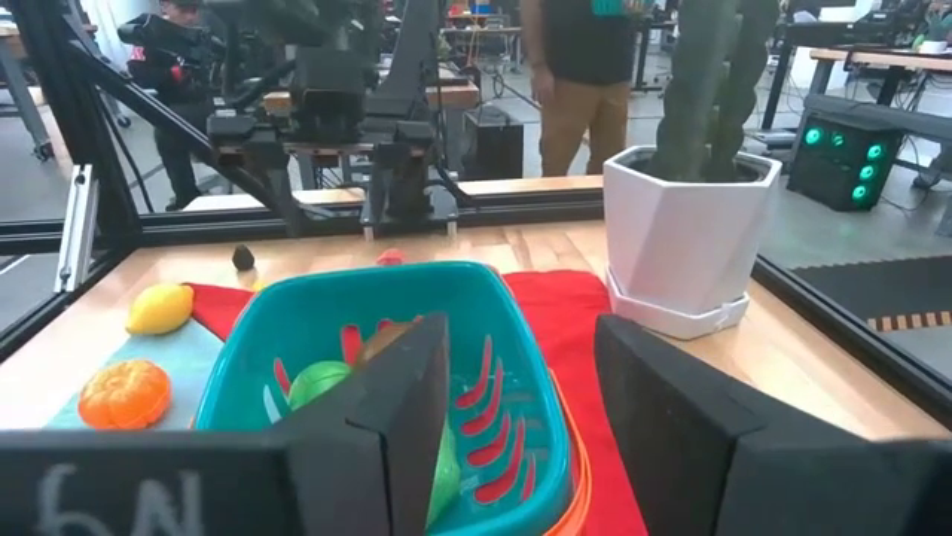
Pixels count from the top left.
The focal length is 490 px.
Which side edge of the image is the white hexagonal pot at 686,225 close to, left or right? Right
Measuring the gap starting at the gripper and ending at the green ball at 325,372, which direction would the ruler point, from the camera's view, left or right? Left
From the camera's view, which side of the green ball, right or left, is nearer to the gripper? Right
